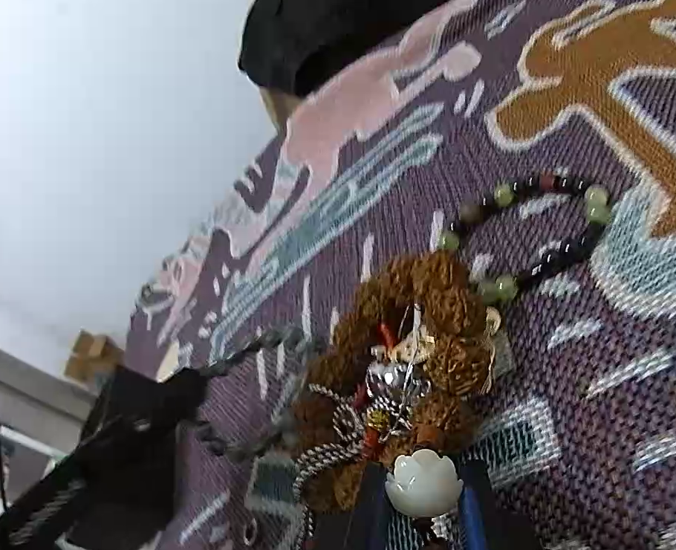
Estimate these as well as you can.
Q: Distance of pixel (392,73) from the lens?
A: approx. 35.1 cm
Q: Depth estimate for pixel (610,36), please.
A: approx. 18.5 cm
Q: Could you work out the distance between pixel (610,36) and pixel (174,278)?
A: approx. 48.2 cm
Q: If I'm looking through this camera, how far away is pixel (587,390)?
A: approx. 10.9 cm
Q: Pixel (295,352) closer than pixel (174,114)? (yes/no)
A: yes
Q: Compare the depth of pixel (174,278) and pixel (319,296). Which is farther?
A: pixel (174,278)
